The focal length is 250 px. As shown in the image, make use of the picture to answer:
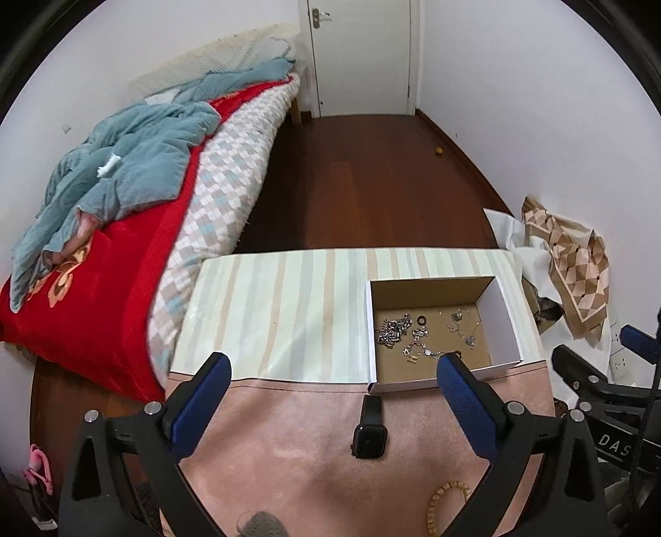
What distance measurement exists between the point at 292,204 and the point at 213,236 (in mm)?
786

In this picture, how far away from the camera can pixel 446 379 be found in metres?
0.096

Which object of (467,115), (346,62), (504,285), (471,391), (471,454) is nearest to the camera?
(471,391)

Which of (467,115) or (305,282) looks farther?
(467,115)

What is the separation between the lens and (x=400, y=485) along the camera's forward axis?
8.46 inches

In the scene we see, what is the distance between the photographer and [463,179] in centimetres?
126.6

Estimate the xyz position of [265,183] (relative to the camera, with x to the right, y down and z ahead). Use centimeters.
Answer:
(-37.8, -54.6, 131.8)

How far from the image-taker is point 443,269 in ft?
1.251

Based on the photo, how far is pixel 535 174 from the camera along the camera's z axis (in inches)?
28.93

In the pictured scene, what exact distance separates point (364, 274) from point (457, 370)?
29.9 cm

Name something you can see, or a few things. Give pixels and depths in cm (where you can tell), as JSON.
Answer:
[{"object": "open white cardboard box", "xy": [502, 326], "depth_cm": 26.6}, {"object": "wooden bead bracelet", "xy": [448, 502]}, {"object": "black smartwatch", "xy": [369, 438], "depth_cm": 21.6}, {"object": "white door", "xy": [359, 54]}]

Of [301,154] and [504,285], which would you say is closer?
[504,285]

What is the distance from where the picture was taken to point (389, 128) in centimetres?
169.5

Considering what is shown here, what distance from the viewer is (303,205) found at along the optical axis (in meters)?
1.179

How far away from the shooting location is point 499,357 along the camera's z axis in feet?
0.876

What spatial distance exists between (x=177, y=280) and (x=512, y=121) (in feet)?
4.489

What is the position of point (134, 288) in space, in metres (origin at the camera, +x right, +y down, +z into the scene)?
(-0.325, 0.014, 0.323)

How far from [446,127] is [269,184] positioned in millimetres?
1307
